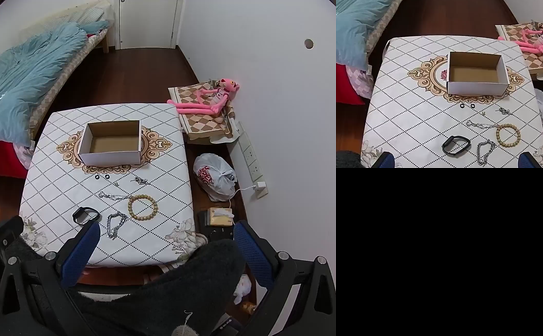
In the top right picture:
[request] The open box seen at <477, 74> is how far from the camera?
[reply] About 50.7 centimeters from the camera.
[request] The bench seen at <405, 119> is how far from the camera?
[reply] About 43.0 centimeters from the camera.
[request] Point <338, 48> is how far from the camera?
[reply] About 48.8 centimeters from the camera.
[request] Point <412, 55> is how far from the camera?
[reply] About 57.2 centimeters from the camera.
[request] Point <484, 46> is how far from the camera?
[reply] About 59.1 centimeters from the camera.
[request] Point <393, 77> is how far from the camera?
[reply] About 51.7 centimeters from the camera.
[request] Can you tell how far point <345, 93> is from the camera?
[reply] Its depth is about 67.8 centimeters.
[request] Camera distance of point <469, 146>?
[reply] About 37.7 centimeters from the camera.
